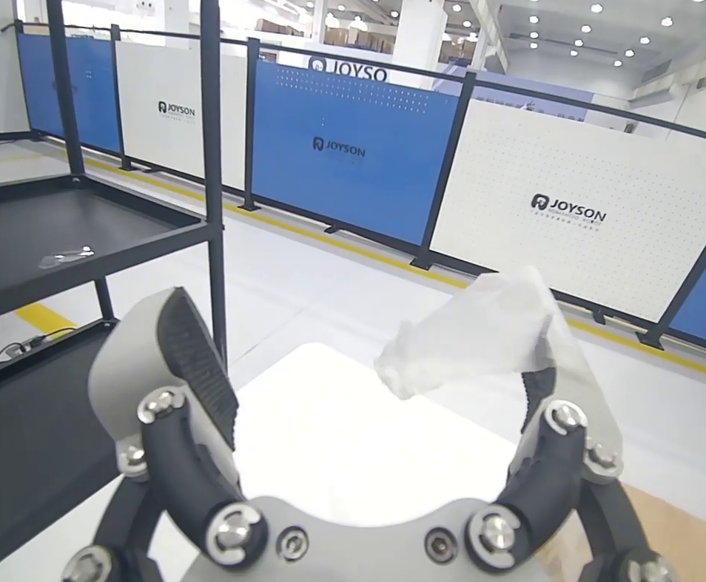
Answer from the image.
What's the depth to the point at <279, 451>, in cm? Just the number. 40.1
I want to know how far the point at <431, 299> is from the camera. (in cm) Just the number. 206.2
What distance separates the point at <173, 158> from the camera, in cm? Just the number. 294.3
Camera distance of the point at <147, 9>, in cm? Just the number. 394.5
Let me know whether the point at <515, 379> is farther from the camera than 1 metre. Yes
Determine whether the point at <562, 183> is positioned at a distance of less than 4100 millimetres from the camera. Yes
